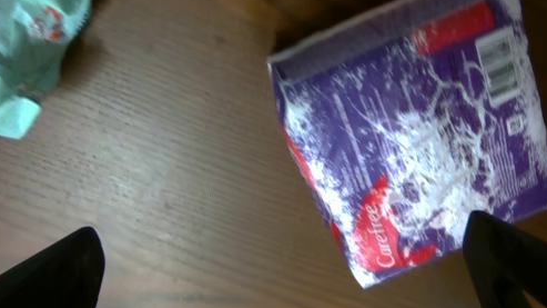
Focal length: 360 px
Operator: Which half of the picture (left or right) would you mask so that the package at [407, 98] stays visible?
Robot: left
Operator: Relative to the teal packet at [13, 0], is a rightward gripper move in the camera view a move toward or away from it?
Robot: away from
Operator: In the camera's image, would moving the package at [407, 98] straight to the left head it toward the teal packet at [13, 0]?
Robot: yes
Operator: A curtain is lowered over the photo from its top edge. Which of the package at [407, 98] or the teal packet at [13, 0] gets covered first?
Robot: the teal packet
